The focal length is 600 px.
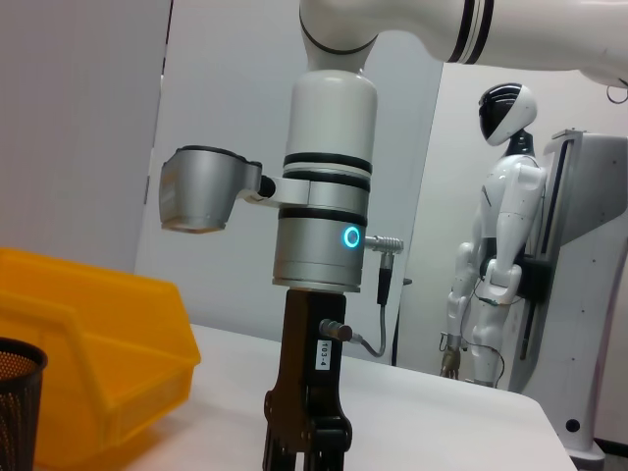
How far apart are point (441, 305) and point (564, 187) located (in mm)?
833

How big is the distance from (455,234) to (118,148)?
1961mm

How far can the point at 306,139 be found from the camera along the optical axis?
40.6cm

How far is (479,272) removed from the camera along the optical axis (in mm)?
2038

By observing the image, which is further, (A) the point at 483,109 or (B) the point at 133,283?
(A) the point at 483,109

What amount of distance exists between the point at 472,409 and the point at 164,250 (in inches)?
19.47

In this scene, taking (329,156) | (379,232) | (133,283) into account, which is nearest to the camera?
(329,156)

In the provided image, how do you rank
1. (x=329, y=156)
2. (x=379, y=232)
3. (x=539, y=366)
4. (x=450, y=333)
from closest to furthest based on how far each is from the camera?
(x=329, y=156) → (x=379, y=232) → (x=539, y=366) → (x=450, y=333)

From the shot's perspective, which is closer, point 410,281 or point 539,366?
point 539,366

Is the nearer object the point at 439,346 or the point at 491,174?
the point at 491,174

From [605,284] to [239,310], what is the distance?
1445 mm

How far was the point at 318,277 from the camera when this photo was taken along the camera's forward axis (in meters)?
0.39

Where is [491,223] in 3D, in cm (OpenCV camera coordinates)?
(62.1, -4.9, 203.2)

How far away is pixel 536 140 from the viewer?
2520 mm

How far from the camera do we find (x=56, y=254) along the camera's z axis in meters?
0.72

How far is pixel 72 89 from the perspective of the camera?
68.5cm

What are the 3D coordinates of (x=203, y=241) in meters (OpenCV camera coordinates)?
(-0.156, 0.006, 0.897)

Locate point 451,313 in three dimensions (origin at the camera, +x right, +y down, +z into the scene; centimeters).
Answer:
(56.9, 30.0, 236.5)

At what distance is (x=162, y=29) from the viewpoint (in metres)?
0.86

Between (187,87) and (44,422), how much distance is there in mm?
582

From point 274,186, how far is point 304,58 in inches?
19.79

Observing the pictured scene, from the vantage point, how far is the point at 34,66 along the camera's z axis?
2.026 ft

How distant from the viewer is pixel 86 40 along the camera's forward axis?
27.35 inches
